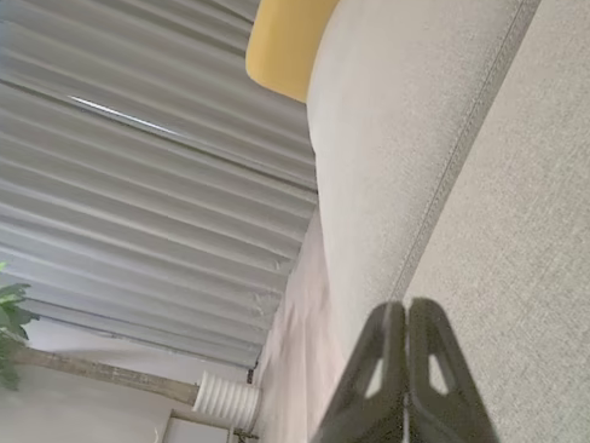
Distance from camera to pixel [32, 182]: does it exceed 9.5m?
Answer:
No
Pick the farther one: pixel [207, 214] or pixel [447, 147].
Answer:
For pixel [207, 214] versus pixel [447, 147], the deeper object is pixel [207, 214].
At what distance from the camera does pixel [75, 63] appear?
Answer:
The depth at pixel [75, 63] is 3.76m.
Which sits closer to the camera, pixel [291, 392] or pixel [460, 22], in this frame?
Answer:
Between pixel [291, 392] and pixel [460, 22], the one more in the foreground is pixel [460, 22].
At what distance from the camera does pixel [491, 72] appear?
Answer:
The camera sees pixel [491, 72] at a depth of 0.54m.
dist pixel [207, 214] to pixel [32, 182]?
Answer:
As the crow flies, pixel [207, 214] to pixel [32, 182] is 1.05m.
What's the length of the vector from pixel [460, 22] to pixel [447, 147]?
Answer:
Between pixel [460, 22] and pixel [447, 147], the distance is 0.13m.
